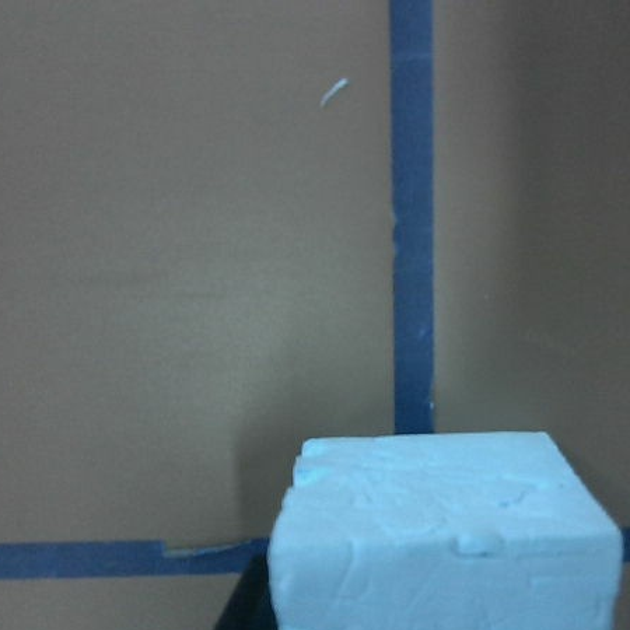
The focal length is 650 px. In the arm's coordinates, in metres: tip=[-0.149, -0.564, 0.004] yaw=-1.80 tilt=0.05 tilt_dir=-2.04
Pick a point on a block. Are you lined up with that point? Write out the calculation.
Block: pixel (441, 553)
Going straight down, the gripper lands at: (455, 551)
Gap right in the image ≈ -0.008 m
Gap up in the image ≈ 0.028 m
Image right, in the arm's axes = (cos(yaw), sin(yaw)) = (cos(-1.80), sin(-1.80)) = (-0.227, -0.974)
Image up, in the arm's axes = (-sin(yaw), cos(yaw)) = (0.974, -0.227)
Move = gap right * image right + gap up * image up = -0.008 * (-0.227, -0.974) + 0.028 * (0.974, -0.227) = (0.029, 0.001) m
Target = tip + move = (-0.149, -0.564) + (0.029, 0.001) = (-0.120, -0.563) m
Distance to move = sqrt(0.029^2 + 0.001^2) = 0.029 m
Lined up (within 0.02 m)? 0.029 >= 0.02, so no
